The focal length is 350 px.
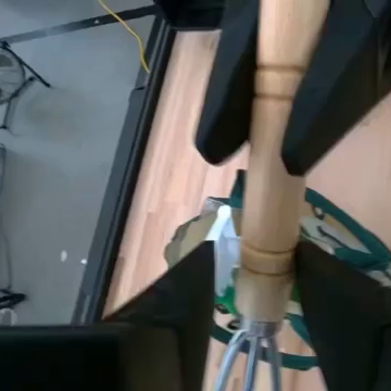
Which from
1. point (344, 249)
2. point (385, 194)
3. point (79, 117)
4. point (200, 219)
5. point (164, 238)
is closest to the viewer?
point (344, 249)

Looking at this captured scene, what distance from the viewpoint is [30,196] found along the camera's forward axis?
7.295 ft

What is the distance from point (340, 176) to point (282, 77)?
0.34m

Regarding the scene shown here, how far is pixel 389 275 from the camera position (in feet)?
0.77

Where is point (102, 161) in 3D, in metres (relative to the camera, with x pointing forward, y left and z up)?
(1.927, 0.490, 0.182)

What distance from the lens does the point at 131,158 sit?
580mm

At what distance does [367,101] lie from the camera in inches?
3.34

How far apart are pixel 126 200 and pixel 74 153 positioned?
164.6cm

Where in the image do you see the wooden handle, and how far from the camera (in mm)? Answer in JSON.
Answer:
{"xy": [263, 234], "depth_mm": 94}

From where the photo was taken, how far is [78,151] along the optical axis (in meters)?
2.07

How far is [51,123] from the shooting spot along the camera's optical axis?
228.7 cm

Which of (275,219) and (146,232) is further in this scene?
(146,232)

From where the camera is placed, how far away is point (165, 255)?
0.33 meters

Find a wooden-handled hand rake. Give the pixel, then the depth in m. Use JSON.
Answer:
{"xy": [268, 163], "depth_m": 0.088}

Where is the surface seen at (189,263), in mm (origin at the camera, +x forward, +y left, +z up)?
(88, 1, -17)

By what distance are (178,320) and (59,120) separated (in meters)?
2.39

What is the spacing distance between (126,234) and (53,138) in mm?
1880

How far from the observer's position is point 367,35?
0.07m

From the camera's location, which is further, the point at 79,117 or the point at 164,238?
the point at 79,117
